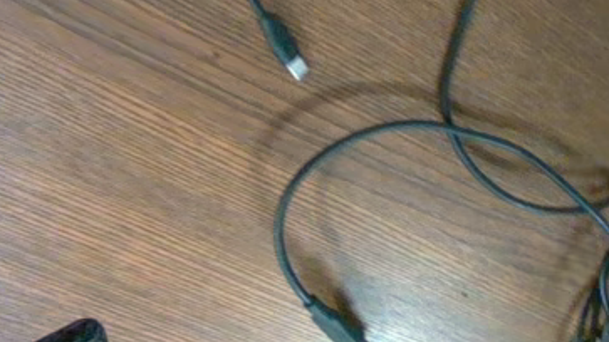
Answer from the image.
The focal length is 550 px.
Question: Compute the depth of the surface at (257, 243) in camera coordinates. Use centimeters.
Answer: 25.0 centimeters

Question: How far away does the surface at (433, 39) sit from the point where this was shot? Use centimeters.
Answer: 23.4 centimeters

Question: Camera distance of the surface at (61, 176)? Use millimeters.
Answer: 234 millimeters

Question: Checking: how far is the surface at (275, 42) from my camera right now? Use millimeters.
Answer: 225 millimeters

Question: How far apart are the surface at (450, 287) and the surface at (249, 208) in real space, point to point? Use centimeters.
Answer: 10.7 centimeters

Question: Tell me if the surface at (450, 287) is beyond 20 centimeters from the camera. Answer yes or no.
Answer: yes

